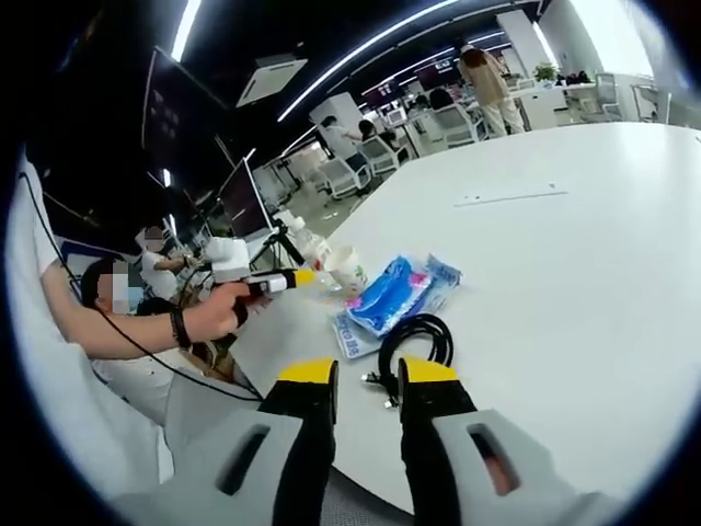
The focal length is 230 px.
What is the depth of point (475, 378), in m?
0.202
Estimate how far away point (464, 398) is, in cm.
6.8
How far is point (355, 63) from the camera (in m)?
4.087
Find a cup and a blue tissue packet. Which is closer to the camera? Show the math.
Cup: at (344, 267), depth ≈ 41.3 cm
Blue tissue packet: at (410, 289), depth ≈ 35.2 cm
Comparison: 35.2 < 41.3
Answer: blue tissue packet
